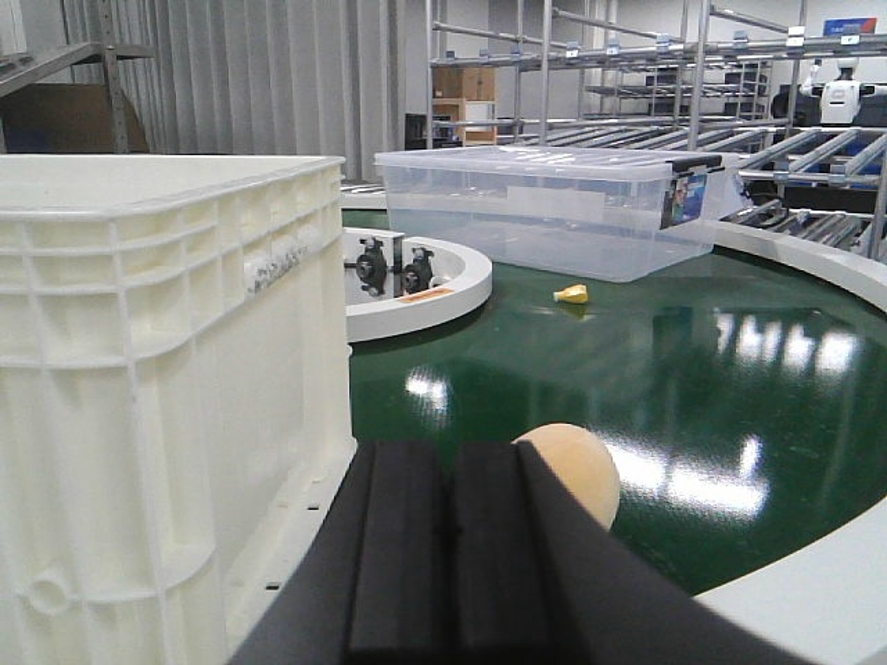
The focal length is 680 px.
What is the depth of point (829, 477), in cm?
50.1
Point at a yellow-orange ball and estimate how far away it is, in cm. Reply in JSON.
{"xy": [581, 464], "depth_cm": 40.4}
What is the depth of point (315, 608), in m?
0.076
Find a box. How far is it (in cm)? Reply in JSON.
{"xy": [168, 376], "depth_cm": 26.0}
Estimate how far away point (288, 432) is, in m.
0.436
